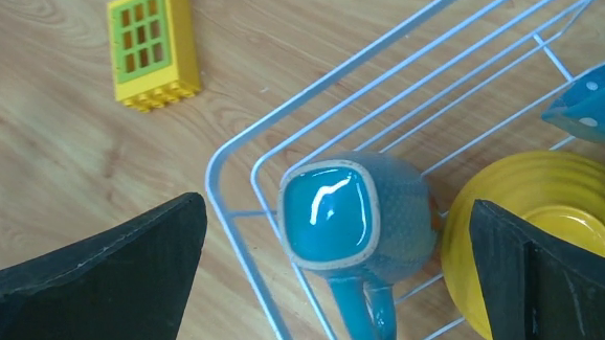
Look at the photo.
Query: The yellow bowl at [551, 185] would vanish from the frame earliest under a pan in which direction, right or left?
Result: left
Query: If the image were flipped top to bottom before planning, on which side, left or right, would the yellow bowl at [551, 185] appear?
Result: right
